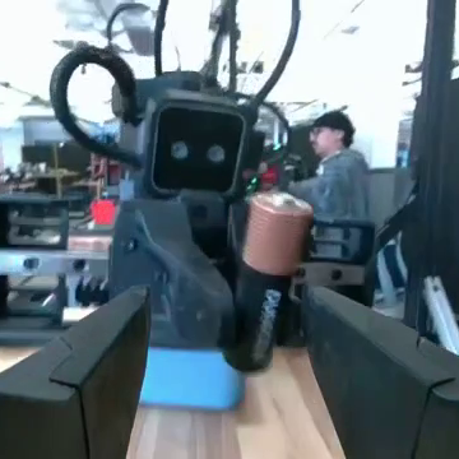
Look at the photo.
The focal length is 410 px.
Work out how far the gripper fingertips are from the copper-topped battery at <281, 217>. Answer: The fingertips are 2.8 centimetres from the copper-topped battery at <281, 217>.
